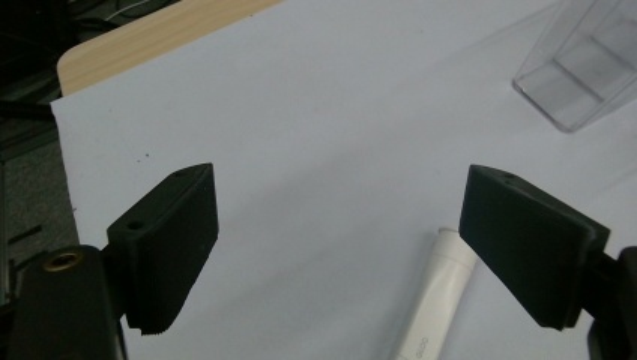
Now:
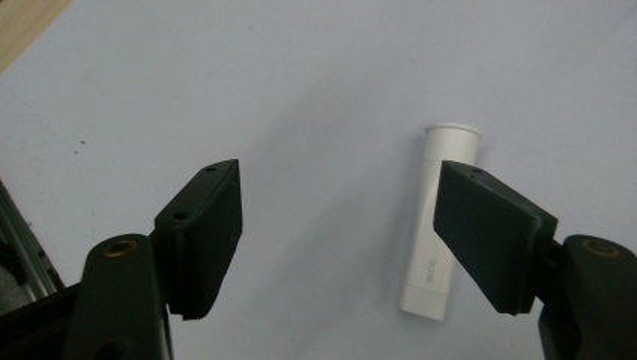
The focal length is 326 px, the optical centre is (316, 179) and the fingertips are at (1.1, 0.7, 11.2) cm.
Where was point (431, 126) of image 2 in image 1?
[445, 228]
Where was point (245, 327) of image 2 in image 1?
out of view
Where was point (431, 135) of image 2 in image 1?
[443, 235]
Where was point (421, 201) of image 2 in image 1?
[424, 288]
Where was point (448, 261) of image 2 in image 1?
[438, 344]
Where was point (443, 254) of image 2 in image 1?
[436, 336]
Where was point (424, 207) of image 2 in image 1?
[426, 293]
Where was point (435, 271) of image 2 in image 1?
[425, 349]
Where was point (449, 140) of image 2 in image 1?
[458, 243]
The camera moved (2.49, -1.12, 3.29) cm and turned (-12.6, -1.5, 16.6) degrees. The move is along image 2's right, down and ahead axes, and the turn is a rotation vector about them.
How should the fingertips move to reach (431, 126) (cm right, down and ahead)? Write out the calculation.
In image 1: (445, 228)
Lens distortion: small
With the camera's turn undone = (445, 228) rotated by (12.6, 1.5, -16.6) degrees = (454, 116)
Shift in x = 454 - 431 = 23 px
Pixels from centre = 454 - 316 = 138 px
Depth = (focal length × move right - pixels from centre × move ahead) / shift = (326 × 2.49 - 138 × 3.29) / 23 = (811.74 - 454.02) / 23 = 357.72 / 23 = 15.6 cm
Right of the camera = (x - centre x) × depth / focal length = (431 - 316) × 15.6 / 326 = 5.5 cm
Down from the camera = (y - centre y) × depth / focal length = (126 - 179) × 15.6 / 326 = -2.5 cm
From the fingertips = (right, down, depth) - fingertips = (5.5, -2.5, 15.6) - (1.1, 0.7, 11.2) = (4.4, -3.2, 4.4) cm
Between the fingers? no
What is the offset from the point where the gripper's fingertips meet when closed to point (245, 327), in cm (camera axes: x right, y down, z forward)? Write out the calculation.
In image 1: out of view, so can't triangulate
Depth by eye ≈ 17.8 cm
Right of the camera = (x - centre x) × depth / focal length = (245 - 316) × 17.8 / 326 = -3.9 cm
Down from the camera = (y - centre y) × depth / focal length = (327 - 179) × 17.8 / 326 = 8.1 cm
From the fingertips = (right, down, depth) - fingertips = (-3.9, 8.1, 17.8) - (1.1, 0.7, 11.2) = (-5.0, 7.4, 6.6) cm
Between the fingers? no
